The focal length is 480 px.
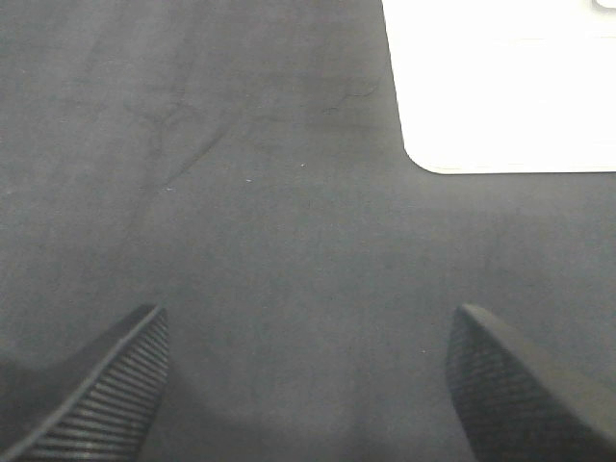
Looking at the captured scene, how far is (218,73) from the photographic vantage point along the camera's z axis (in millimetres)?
481

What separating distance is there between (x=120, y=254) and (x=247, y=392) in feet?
0.475

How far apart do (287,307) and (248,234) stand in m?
0.069

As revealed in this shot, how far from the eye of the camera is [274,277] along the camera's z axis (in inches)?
14.11

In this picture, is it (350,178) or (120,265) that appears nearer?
(120,265)

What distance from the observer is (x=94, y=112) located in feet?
1.481

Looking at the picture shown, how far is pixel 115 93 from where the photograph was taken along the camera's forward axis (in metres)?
0.465

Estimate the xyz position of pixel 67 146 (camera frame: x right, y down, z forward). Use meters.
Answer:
(-0.212, -0.059, 0.429)

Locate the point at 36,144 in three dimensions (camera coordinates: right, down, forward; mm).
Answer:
(-241, -61, 430)

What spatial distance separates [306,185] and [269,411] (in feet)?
0.590

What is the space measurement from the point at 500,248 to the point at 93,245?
313mm

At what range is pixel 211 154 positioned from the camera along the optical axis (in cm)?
42.3

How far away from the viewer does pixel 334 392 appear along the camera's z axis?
0.314m

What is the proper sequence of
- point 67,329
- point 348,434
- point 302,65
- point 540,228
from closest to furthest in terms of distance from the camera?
point 348,434 < point 67,329 < point 540,228 < point 302,65

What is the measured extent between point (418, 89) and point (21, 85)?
0.384 m

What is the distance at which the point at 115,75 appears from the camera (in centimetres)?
47.9

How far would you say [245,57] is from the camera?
494mm

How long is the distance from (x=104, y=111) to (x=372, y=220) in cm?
27.1

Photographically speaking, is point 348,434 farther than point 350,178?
No

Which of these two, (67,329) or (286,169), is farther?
(286,169)

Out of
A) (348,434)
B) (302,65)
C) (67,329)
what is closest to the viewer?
(348,434)

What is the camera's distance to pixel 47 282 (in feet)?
1.173

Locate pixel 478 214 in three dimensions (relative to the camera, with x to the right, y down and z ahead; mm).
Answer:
(137, 0, 388)
